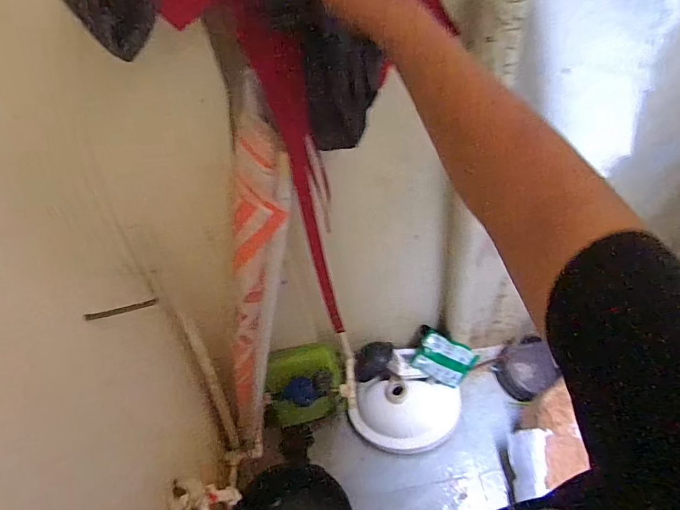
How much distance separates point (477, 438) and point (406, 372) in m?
0.36

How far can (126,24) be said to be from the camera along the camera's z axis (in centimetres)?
48.9

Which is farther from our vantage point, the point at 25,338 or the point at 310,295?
the point at 310,295

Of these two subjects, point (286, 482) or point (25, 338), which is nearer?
point (25, 338)

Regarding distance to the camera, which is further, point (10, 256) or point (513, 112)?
point (10, 256)

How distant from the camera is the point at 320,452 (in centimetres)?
153.5

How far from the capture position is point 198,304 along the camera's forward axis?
3.631 feet

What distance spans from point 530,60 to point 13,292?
967mm

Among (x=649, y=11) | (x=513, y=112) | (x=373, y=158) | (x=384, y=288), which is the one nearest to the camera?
(x=513, y=112)

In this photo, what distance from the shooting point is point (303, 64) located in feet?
2.26

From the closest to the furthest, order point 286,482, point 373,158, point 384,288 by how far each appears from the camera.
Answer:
point 286,482 → point 373,158 → point 384,288

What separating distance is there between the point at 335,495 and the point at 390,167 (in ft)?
3.26

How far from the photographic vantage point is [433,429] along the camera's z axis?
59.36 inches

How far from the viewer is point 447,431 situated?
151.1 cm

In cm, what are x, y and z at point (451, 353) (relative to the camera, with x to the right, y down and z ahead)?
(38.6, 33.9, 146.1)

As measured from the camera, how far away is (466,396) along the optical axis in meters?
1.63

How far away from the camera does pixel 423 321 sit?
5.110 ft

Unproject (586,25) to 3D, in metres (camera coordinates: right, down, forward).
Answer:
(0.468, -0.435, 0.795)

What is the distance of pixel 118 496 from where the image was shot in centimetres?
86.5

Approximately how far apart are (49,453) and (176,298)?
42.6cm

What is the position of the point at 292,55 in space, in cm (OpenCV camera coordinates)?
(-7.5, -31.6, 68.0)

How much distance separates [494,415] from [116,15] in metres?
1.58

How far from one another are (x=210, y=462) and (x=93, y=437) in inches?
21.27
